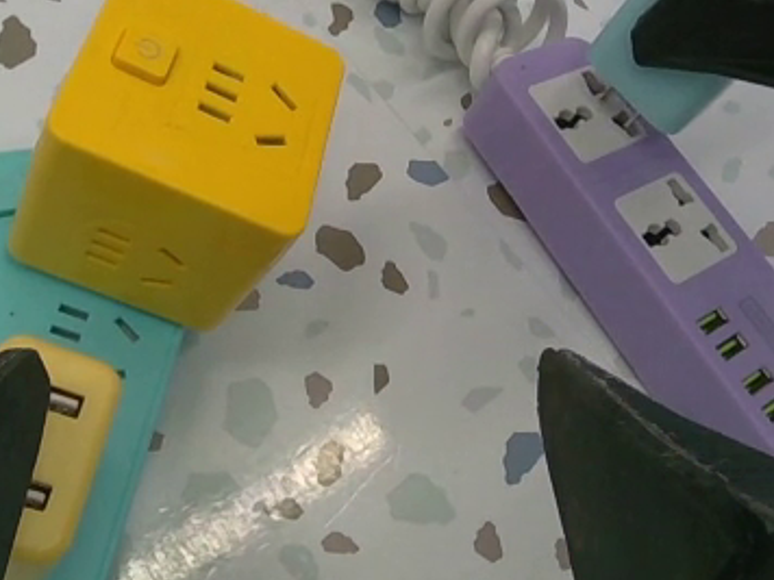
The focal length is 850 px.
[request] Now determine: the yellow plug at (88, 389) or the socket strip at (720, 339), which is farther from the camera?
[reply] the socket strip
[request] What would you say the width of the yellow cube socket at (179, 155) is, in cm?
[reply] 5.7 cm
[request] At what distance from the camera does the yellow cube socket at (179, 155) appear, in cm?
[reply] 17.9 cm
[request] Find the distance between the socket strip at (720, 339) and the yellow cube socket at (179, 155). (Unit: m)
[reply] 0.179 m
